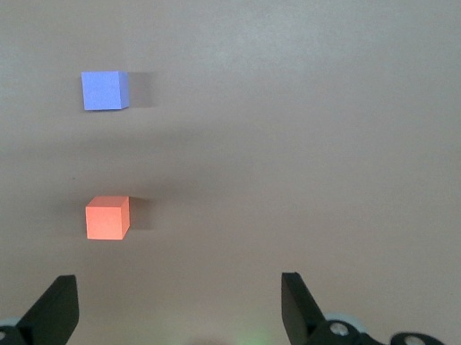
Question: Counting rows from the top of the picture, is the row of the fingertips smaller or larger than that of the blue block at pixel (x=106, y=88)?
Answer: Larger

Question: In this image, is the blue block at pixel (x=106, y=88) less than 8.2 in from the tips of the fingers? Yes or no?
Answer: No

